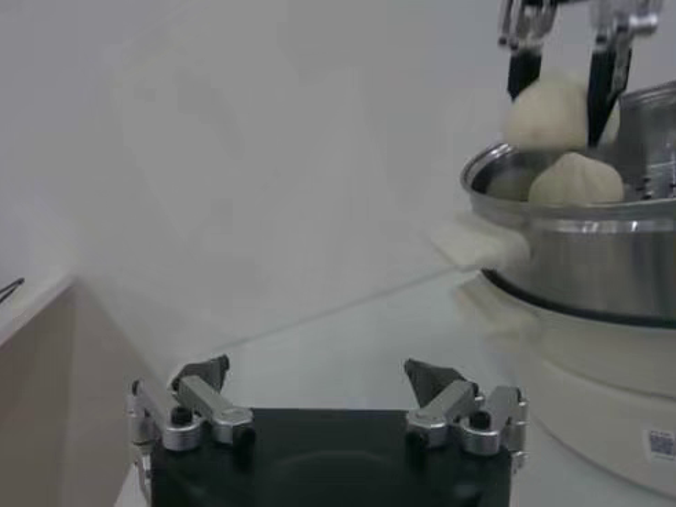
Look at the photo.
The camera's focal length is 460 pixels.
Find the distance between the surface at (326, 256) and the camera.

Maybe 66.8 cm.

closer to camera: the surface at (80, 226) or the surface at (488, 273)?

Going with the surface at (488, 273).

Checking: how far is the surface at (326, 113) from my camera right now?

It's 60.9 cm away.

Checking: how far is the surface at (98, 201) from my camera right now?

Its depth is about 62.3 cm.

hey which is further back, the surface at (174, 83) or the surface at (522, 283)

I'd go with the surface at (174, 83).

